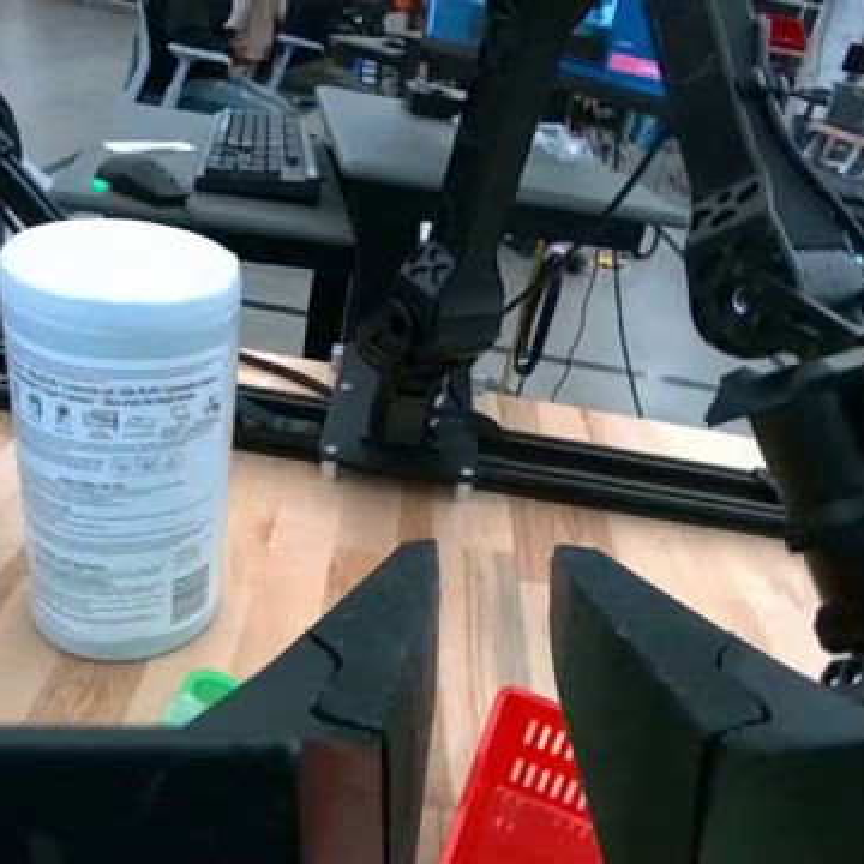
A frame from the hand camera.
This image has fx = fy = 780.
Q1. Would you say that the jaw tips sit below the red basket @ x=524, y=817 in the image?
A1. No

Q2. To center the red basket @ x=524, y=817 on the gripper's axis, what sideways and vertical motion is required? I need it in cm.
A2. 4.1 centimetres to the right, then 25.8 centimetres down

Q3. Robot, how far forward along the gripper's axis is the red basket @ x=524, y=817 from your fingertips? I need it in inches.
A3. Around 7.8 inches

